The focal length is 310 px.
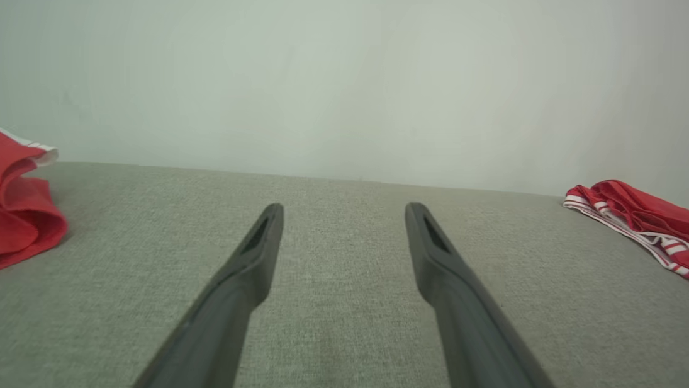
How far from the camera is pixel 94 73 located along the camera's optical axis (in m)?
0.406

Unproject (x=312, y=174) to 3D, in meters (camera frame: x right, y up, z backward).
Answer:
(-0.057, 0.034, -0.532)

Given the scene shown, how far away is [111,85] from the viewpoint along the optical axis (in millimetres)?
417

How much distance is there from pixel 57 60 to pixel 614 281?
0.693 m

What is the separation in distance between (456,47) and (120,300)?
520mm

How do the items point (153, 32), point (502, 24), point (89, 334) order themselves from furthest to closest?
point (502, 24)
point (153, 32)
point (89, 334)

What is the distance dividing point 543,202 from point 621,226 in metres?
0.089

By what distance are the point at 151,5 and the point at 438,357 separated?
506 mm

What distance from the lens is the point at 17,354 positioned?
136 millimetres

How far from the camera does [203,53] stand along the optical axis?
0.420m

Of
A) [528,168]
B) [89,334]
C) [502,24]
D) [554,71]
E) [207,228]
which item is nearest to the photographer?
[89,334]

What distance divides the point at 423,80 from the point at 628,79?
1.353ft

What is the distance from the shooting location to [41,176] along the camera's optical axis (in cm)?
28.4

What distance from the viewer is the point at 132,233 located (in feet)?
0.722

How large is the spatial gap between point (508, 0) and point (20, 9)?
689mm

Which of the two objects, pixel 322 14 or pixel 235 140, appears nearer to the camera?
pixel 322 14

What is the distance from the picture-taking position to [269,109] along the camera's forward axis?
0.470m

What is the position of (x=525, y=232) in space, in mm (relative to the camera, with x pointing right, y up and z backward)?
(187, -40, -319)

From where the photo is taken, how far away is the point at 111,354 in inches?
5.71

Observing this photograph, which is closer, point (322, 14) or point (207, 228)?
point (207, 228)

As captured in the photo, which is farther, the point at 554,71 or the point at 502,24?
the point at 554,71

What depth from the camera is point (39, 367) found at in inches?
5.26

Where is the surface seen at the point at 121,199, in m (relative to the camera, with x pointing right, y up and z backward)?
(-0.194, -0.005, -0.259)
